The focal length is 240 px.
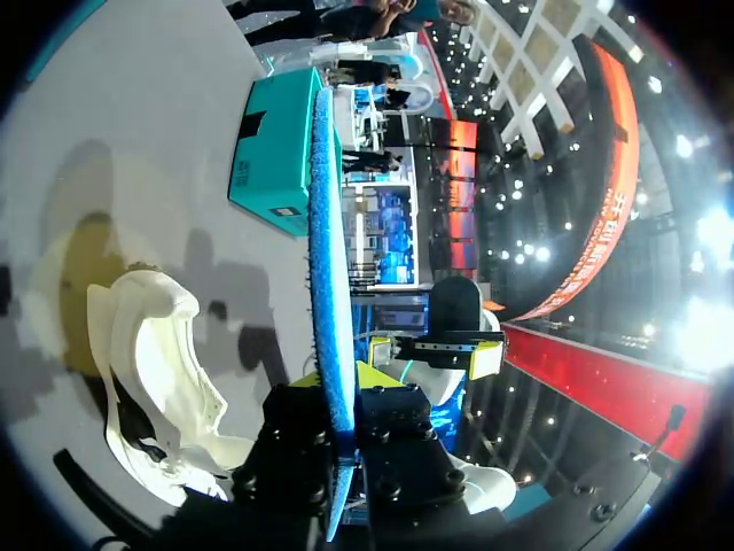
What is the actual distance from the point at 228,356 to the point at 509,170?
23.063 ft

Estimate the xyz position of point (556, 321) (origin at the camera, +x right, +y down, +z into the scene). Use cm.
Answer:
(413.9, 100.2, 370.7)

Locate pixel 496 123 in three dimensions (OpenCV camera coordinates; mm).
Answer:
(4082, -4429, 5275)

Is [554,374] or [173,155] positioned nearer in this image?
[173,155]

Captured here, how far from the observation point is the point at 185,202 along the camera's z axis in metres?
0.264

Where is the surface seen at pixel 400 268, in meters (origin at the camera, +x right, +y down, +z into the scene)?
(1.149, -0.152, 6.390)

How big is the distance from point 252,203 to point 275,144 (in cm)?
11.7

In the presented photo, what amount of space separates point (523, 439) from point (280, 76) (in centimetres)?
679.6

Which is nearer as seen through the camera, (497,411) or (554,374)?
(554,374)

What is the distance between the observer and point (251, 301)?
1.520 ft

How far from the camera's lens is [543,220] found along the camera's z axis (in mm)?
4120

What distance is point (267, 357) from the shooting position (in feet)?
1.688

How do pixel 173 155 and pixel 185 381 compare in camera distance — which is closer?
pixel 185 381

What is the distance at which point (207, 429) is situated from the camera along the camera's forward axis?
16.3 cm

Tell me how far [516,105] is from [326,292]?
23.235ft

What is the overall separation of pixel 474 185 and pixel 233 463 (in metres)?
7.254

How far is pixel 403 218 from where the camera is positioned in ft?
20.485

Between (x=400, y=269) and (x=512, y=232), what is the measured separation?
123.07 inches

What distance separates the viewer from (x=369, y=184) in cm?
624.1

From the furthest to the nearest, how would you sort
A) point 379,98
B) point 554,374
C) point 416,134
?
1. point 416,134
2. point 379,98
3. point 554,374

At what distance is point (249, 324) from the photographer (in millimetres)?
449

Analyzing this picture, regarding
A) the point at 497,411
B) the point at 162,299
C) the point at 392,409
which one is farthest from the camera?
the point at 497,411

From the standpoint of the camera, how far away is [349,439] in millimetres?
64
